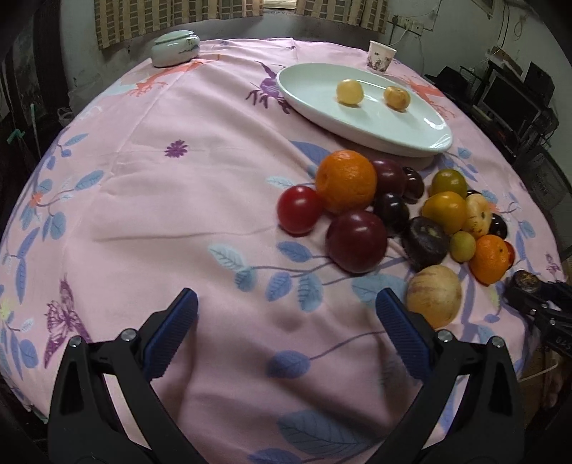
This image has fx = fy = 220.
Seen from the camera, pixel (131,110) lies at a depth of 0.241 m.
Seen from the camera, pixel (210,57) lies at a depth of 0.399 m.
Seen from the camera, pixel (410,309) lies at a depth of 0.116 m.
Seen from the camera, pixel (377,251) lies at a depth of 0.120 m.
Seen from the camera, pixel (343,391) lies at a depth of 0.085 m.
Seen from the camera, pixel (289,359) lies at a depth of 0.097 m.
